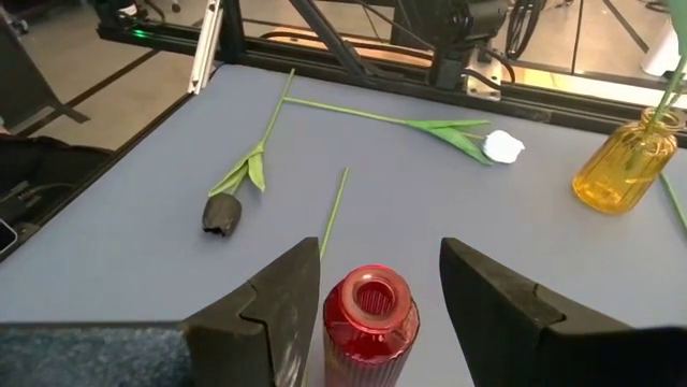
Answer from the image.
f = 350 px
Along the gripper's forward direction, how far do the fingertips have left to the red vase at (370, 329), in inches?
1.2in
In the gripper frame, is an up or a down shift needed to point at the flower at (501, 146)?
down
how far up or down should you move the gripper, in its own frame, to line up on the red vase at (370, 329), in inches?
2.2in down
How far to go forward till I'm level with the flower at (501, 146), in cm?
33.0cm
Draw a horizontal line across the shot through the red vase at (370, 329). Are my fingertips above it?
yes
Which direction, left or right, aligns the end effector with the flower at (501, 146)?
right
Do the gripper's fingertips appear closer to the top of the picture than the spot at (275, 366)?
yes
